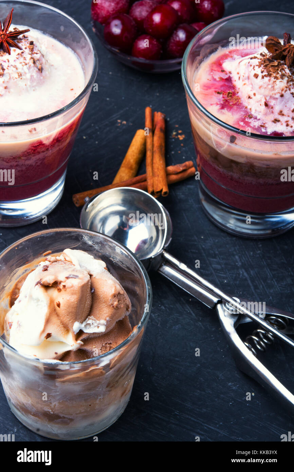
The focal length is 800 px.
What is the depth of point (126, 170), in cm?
53.4
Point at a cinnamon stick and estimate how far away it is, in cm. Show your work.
Location: (140, 181)
Edges: (72, 199), (194, 168)
Size in pixels = sqrt((194 - 72)^2 + (199 - 168)^2) = 126 px
Actual size ≈ 8.3 cm
Distance from the camera = focal length * actual size / size in pixels = 800 * 8.3 / 126 = 52.7 cm
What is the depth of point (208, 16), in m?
0.571
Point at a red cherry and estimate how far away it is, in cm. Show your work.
Location: (121, 31)
Edges: (118, 13), (123, 50)
Size in pixels = sqrt((123 - 118)^2 + (50 - 13)^2) = 37 px
Actual size ≈ 2.6 cm
Distance from the camera = focal length * actual size / size in pixels = 800 * 2.6 / 37 = 56.2 cm
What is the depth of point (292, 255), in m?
0.513
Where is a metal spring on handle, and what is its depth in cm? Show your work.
Location: (264, 335)
Edges: (249, 349), (287, 318)
Size in pixels = sqrt((287 - 249)^2 + (349 - 318)^2) = 49 px
Actual size ≈ 2.9 cm
Distance from the camera = focal length * actual size / size in pixels = 800 * 2.9 / 49 = 47.3 cm
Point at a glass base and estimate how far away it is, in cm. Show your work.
Location: (74, 430)
Edges: (20, 422), (118, 418)
Size in pixels = sqrt((118 - 20)^2 + (422 - 418)^2) = 98 px
Actual size ≈ 5.2 cm
Distance from the camera = focal length * actual size / size in pixels = 800 * 5.2 / 98 = 42.4 cm
